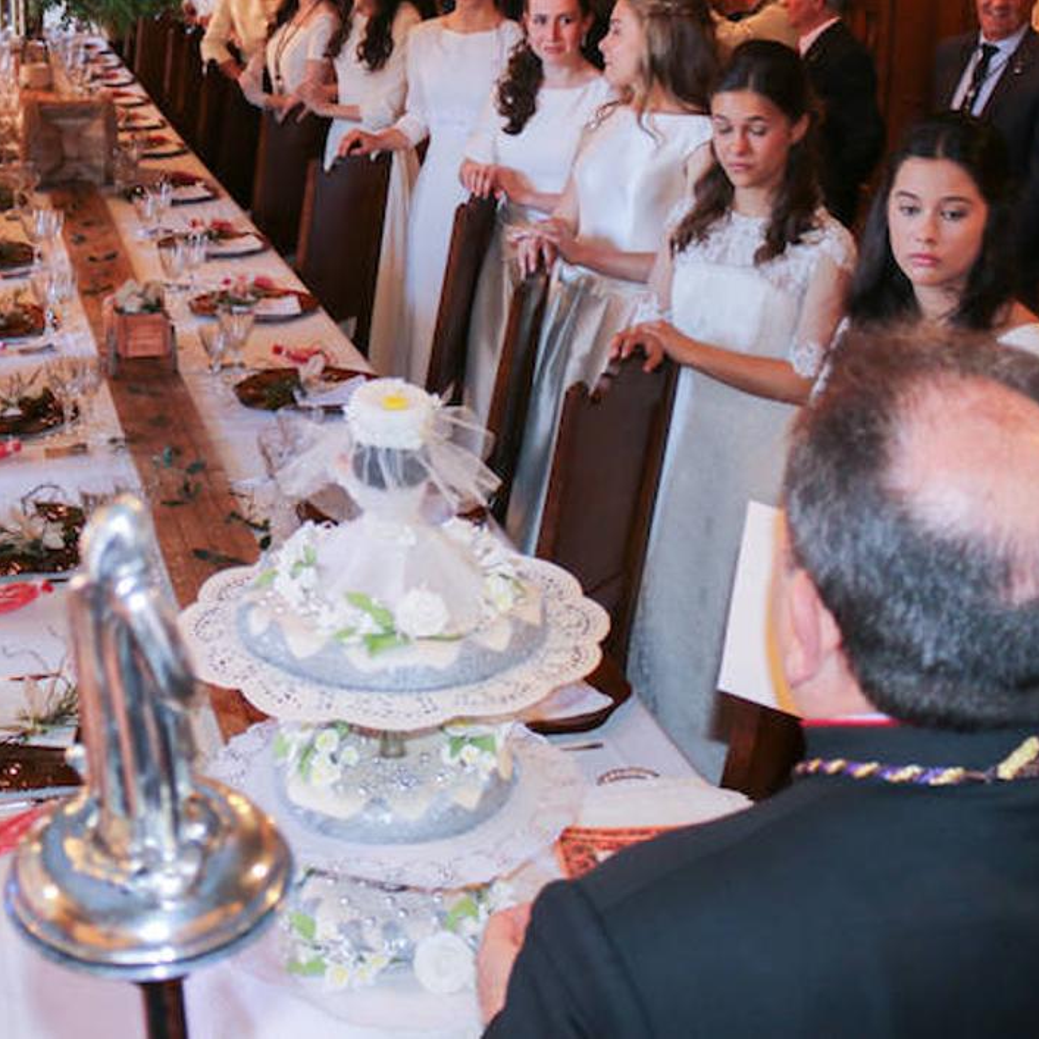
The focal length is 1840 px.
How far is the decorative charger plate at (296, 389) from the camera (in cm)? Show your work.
Edge pixels: (240, 380), (372, 378)
True size: about 27.8 cm
Size in pixels = sqrt((372 - 240)^2 + (380 - 378)^2) = 132 px
Depth = focal length * true size / size in pixels = 1840 * 27.8 / 132 = 387.5 cm
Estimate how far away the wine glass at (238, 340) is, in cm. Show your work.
Edge pixels: (239, 304), (227, 365)
True size: about 13.7 cm
Size in pixels = sqrt((239 - 227)^2 + (365 - 304)^2) = 62 px
Depth = focal length * true size / size in pixels = 1840 * 13.7 / 62 = 406.6 cm
